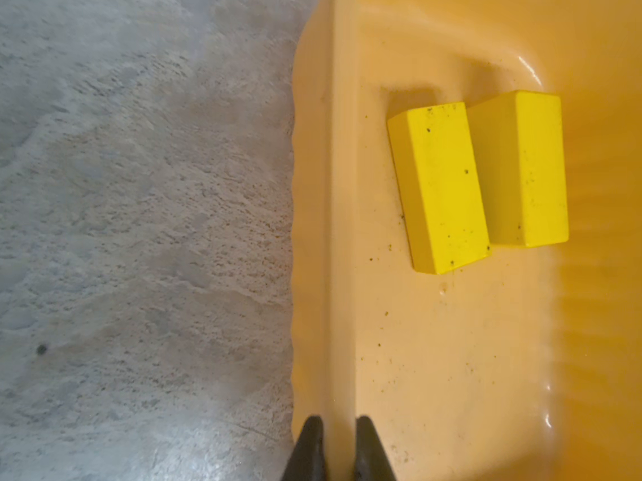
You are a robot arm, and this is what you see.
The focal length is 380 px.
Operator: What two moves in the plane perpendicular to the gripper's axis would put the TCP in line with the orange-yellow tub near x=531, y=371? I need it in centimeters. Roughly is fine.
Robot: To line the gripper up with the orange-yellow tub near x=531, y=371 in its own frame, it should move 10 centimeters to the right and 7 centimeters down.
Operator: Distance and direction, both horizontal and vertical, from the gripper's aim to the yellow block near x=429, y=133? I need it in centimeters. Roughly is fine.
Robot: Approximately 4 centimeters to the right and 5 centimeters up.
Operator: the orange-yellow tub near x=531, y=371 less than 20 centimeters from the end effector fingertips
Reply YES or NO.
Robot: YES
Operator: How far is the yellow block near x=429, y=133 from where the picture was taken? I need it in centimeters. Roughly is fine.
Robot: Somewhere near 15 centimeters.
